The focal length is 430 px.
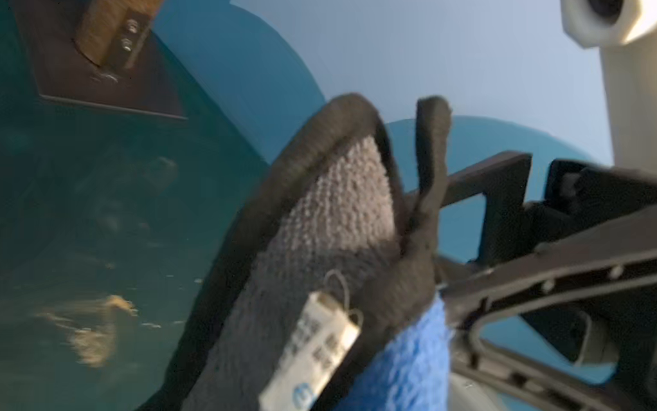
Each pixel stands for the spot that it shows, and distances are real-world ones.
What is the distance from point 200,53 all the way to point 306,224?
1.786 ft

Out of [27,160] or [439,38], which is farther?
[439,38]

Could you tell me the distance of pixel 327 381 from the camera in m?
0.072

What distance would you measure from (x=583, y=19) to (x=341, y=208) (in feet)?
0.379

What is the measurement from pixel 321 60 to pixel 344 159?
0.465 metres

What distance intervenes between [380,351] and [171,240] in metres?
0.382

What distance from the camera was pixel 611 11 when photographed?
0.129 m

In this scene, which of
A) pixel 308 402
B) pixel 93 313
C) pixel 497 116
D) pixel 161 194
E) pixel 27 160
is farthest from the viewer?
pixel 497 116

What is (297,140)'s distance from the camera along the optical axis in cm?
8.8

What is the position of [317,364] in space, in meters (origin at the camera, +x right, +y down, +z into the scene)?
(-0.001, 0.025, 0.071)

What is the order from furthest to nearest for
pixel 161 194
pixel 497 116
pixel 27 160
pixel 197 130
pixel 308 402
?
pixel 197 130 → pixel 497 116 → pixel 161 194 → pixel 27 160 → pixel 308 402

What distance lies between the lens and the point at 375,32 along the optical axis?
19.11 inches

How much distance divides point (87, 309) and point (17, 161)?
124mm

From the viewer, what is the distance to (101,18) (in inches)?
17.03

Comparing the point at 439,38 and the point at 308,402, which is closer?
the point at 308,402

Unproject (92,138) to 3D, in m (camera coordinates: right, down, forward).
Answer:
(-0.209, -0.055, 0.422)

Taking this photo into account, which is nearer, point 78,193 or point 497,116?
point 78,193

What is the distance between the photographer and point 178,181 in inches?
18.07

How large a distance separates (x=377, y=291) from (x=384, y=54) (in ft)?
1.496

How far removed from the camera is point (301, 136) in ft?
0.288

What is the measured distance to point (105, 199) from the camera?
400 mm

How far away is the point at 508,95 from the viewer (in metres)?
0.456

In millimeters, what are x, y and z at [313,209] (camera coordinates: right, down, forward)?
(-2, 1, 82)
